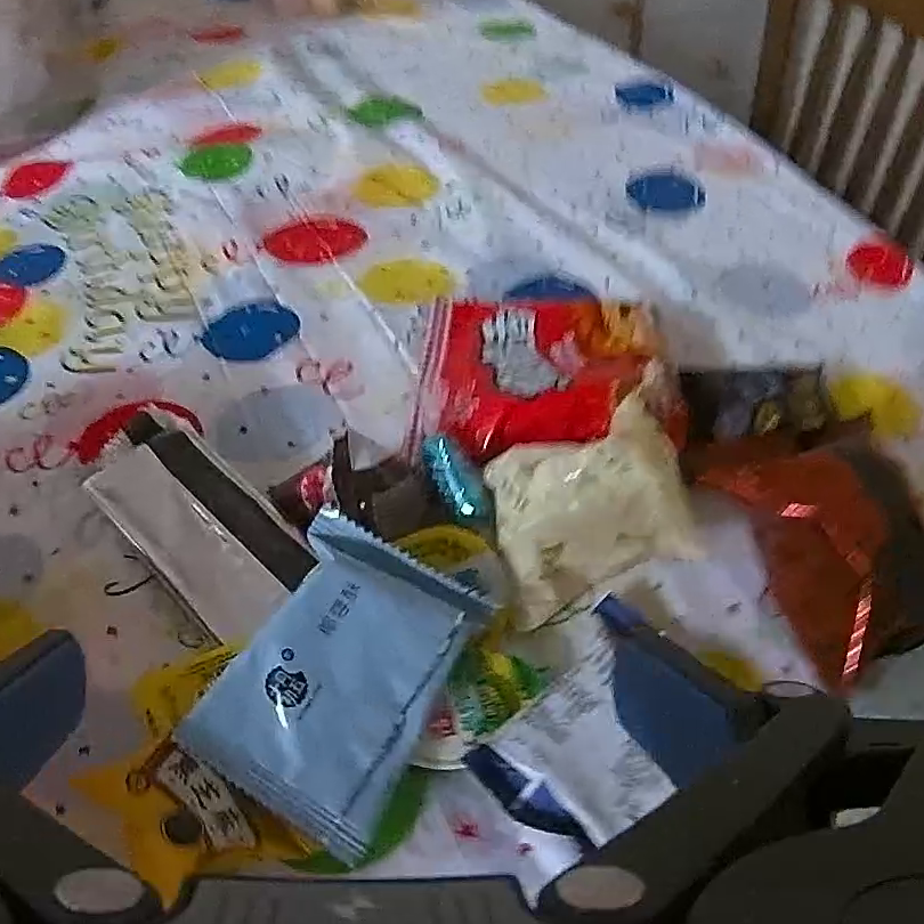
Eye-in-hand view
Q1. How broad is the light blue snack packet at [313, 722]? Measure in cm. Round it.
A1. 5 cm

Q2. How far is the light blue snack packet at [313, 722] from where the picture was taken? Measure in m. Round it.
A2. 0.22 m

